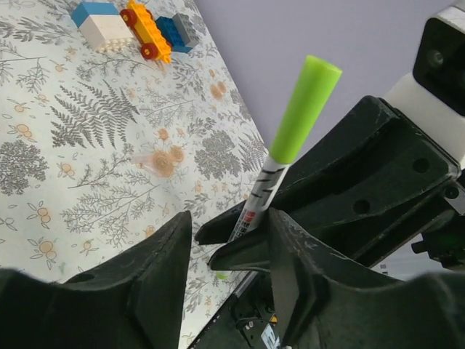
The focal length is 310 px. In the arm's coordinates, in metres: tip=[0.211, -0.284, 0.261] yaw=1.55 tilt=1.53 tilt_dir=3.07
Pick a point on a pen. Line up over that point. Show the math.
Pen: at (256, 200)
Spot straight below the gripper: (230, 217)
Error right in the picture ≈ -0.003 m
Error up in the picture ≈ 0.001 m
Picture right, in the arm's axes = (cos(yaw), sin(yaw)) = (cos(1.55), sin(1.55)) = (0.021, 1.000)
Picture up, in the arm's axes = (-sin(yaw), cos(yaw)) = (-1.000, 0.021)
Move = error right × picture right + error up × picture up = -0.003 × (0.021, 1.000) + 0.001 × (-1.000, 0.021) = (-0.001, -0.003) m
Target = tip + move = (0.211, -0.284) + (-0.001, -0.003) = (0.210, -0.287) m
Length of the move = √((-0.001)² + (-0.003)²) = 0.003 m
Lined up to begin with (within 0.02 m)? 0.003 < 0.02, so yes
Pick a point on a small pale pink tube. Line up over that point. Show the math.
Small pale pink tube: at (146, 159)
Spot straight below the gripper: (230, 217)
Error right in the picture ≈ 0.091 m (measured parallel to the ground, though from here the point appears left of the landing spot)
Error up in the picture ≈ 0.223 m
Picture right, in the arm's axes = (cos(yaw), sin(yaw)) = (cos(1.55), sin(1.55)) = (0.021, 1.000)
Picture up, in the arm's axes = (-sin(yaw), cos(yaw)) = (-1.000, 0.021)
Move = error right × picture right + error up × picture up = 0.091 × (0.021, 1.000) + 0.223 × (-1.000, 0.021) = (-0.221, 0.096) m
Target = tip + move = (0.211, -0.284) + (-0.221, 0.096) = (-0.010, -0.188) m
Length of the move = √((-0.221)² + 0.096²) = 0.241 m
Lined up to begin with (within 0.02 m)? 0.241 ≥ 0.02, so no
